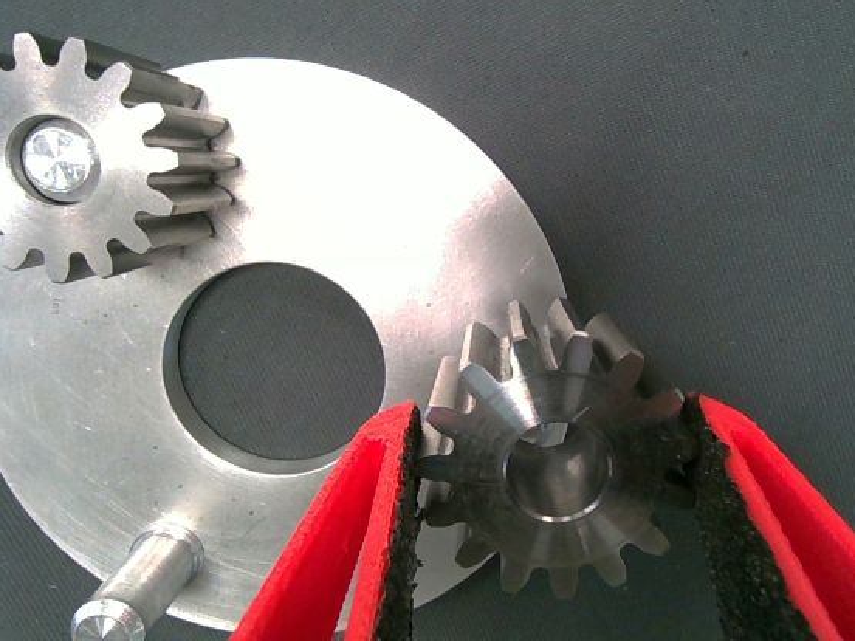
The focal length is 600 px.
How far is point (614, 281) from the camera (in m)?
0.140
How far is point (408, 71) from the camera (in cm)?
13.0
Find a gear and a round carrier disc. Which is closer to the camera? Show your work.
Gear: pixel (107, 167), depth ≈ 9.9 cm
Round carrier disc: pixel (358, 188), depth ≈ 12.7 cm
Compare the depths: 9.9 < 12.7
Closer to the camera: gear
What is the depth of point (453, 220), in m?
0.130
